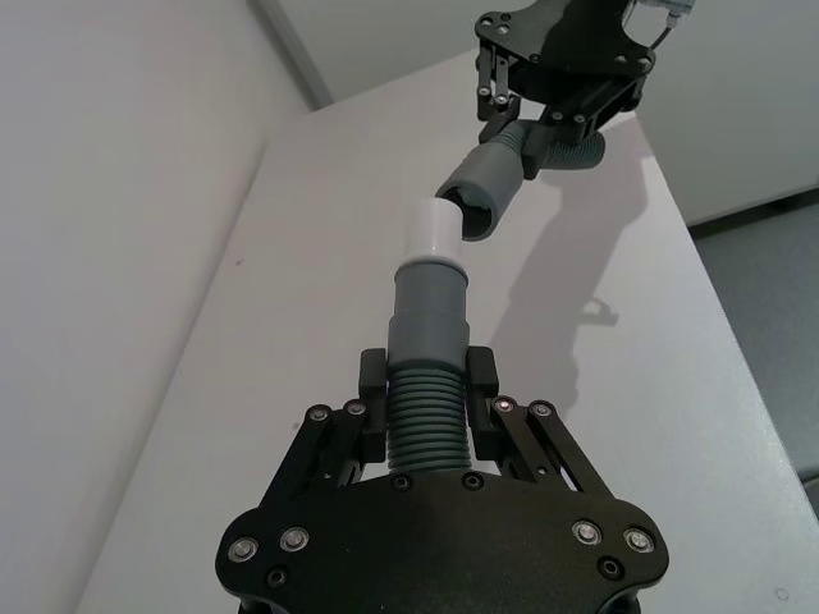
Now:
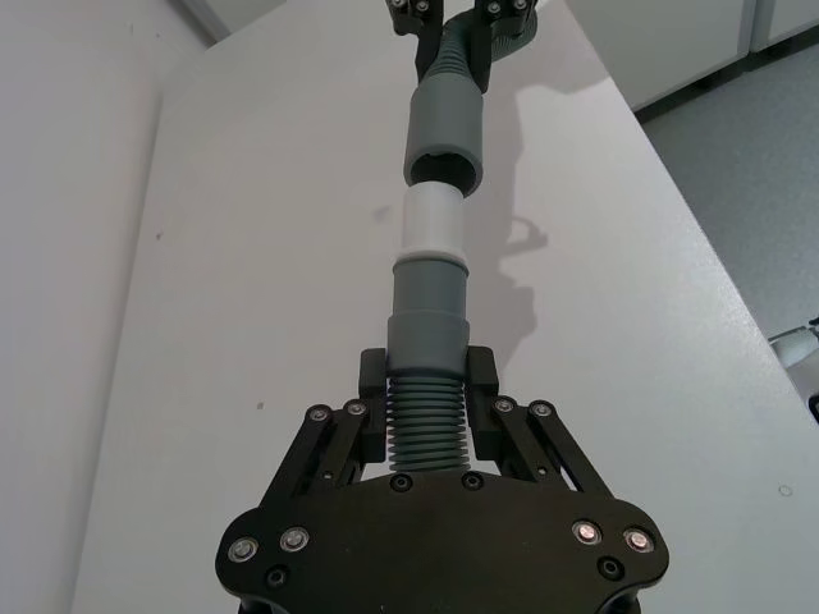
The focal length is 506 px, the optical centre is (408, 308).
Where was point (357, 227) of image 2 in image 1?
hidden
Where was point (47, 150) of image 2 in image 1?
[164, 177]
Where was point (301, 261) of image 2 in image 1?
[357, 304]
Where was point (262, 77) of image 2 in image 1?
[355, 142]
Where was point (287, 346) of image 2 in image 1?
[329, 376]
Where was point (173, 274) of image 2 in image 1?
[243, 298]
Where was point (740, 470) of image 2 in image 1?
[737, 564]
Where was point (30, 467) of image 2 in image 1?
[86, 442]
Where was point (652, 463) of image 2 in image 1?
hidden
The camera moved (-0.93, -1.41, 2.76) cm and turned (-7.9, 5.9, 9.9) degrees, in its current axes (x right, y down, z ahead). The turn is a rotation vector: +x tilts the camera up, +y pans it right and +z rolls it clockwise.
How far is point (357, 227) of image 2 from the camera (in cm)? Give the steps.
Same point in image 1: hidden, so can't triangulate
Depth ≈ 39.3 cm
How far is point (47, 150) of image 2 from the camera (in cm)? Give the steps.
Same point in image 1: (164, 177)
Lens distortion: small
Without the rotation = (164, 177) rotated by (7.9, -5.9, -9.9) degrees = (56, 143)
Shift in x = 56 − 47 = 9 px, too small to triangulate
Depth ≈ 47.0 cm
